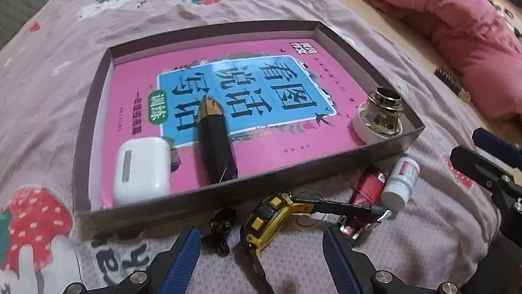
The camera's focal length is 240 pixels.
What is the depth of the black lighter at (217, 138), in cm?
17.6
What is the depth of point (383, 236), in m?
0.174
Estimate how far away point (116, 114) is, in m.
0.200
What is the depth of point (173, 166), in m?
0.177
